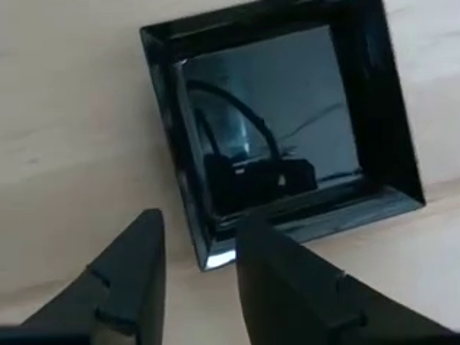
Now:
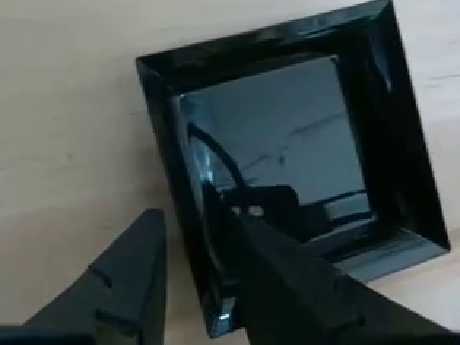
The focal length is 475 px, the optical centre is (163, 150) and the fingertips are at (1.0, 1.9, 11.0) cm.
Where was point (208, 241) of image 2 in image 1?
[205, 194]
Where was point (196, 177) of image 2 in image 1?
[195, 138]
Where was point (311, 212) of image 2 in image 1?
[300, 169]
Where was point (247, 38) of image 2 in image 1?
[244, 9]
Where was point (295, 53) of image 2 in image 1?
[291, 21]
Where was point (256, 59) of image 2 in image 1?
[255, 26]
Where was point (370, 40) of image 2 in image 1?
[358, 11]
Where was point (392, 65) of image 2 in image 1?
[376, 36]
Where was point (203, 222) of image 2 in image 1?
[202, 180]
